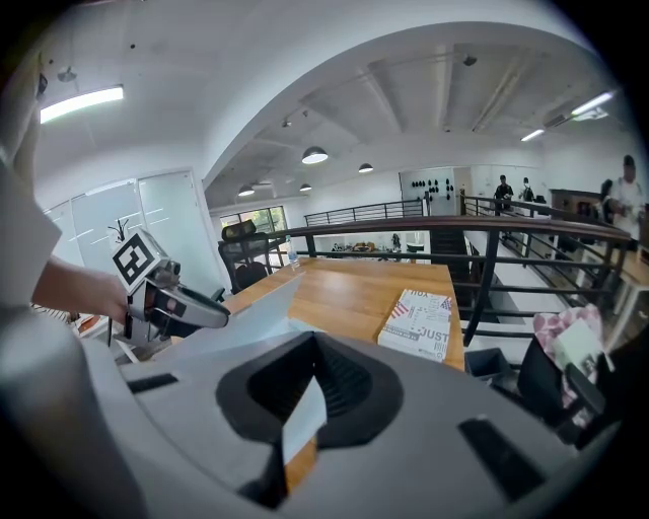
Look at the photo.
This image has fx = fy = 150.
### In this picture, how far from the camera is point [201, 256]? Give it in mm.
2269 mm

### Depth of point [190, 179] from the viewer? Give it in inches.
77 in

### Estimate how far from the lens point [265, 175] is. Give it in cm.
539 cm

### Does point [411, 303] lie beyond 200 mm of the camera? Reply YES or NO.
YES

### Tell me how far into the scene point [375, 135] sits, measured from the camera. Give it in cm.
436 cm

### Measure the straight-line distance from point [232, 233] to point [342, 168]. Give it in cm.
615 cm

